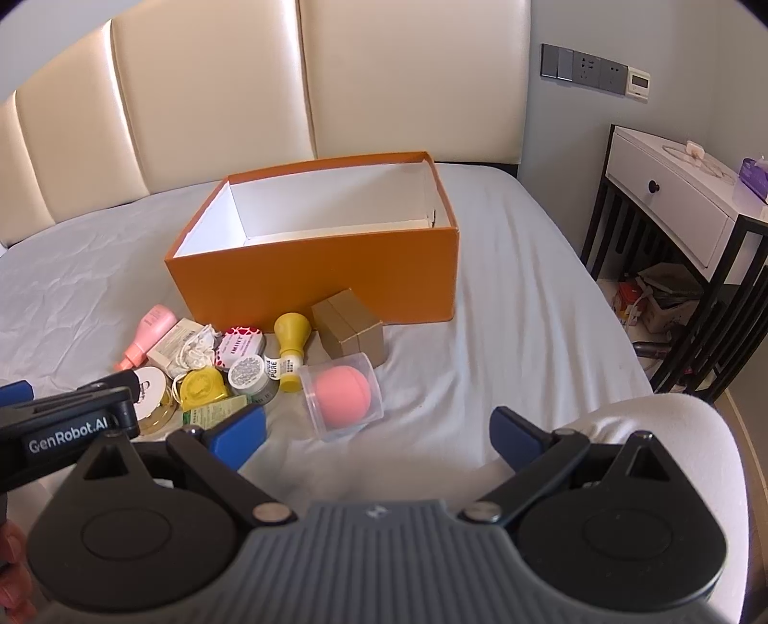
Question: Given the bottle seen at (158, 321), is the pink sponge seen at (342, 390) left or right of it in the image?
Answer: right

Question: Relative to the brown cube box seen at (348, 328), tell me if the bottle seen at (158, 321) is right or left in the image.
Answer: left

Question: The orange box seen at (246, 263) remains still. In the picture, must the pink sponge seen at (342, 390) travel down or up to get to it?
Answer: up

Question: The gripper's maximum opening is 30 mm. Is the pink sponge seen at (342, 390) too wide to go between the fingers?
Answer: yes

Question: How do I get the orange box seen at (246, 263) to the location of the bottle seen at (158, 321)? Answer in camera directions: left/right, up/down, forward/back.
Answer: 136 mm to the left / 53 mm down / 50 mm forward

